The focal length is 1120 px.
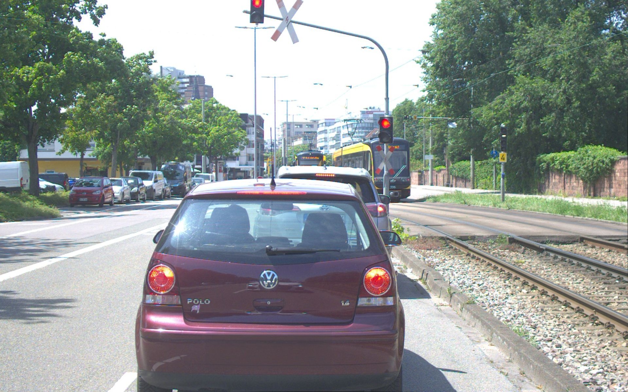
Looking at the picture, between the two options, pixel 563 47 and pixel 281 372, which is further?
pixel 563 47

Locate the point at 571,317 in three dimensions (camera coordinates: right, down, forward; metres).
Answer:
(2.84, 1.36, 12.24)

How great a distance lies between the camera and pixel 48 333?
417 inches

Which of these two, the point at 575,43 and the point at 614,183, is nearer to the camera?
the point at 614,183

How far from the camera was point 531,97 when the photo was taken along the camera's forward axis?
69214 millimetres

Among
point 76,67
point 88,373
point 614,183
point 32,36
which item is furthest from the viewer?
point 614,183

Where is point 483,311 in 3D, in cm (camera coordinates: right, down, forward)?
(182, 126, 1190)

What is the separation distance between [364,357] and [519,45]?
68688mm

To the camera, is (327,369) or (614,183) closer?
(327,369)

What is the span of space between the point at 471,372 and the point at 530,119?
6204 cm

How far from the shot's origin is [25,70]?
48471mm

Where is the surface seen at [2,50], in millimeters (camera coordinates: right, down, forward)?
(-12113, -5514, 43877)

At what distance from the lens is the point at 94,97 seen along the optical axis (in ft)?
208

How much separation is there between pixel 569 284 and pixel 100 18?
40577 mm

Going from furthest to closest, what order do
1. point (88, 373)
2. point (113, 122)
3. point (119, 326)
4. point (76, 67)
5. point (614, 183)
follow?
point (113, 122), point (614, 183), point (76, 67), point (119, 326), point (88, 373)

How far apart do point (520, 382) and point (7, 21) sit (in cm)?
3881

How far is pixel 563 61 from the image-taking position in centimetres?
6689

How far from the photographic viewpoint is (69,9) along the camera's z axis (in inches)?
2033

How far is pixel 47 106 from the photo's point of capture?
52.1 meters

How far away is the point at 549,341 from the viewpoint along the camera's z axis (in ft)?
33.8

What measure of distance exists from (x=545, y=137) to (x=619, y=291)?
55.8m

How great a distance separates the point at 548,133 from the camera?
69344mm

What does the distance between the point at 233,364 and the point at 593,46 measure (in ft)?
213
